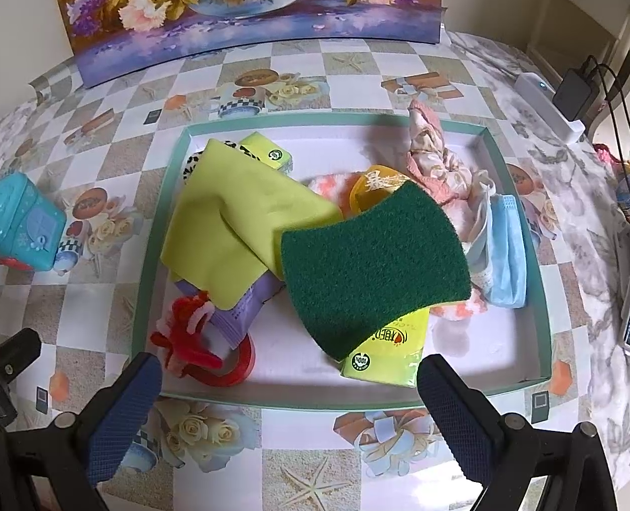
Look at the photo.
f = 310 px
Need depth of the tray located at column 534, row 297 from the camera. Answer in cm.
19.4cm
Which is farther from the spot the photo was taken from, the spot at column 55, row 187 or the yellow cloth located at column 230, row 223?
the spot at column 55, row 187
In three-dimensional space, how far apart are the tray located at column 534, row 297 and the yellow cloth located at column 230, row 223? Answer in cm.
22.7cm
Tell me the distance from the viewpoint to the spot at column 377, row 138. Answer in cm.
27.7cm
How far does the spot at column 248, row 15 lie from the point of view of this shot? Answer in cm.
33.6cm
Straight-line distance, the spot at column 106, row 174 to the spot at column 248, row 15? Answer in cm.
29.8cm
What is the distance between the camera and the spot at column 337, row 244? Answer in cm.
16.4cm
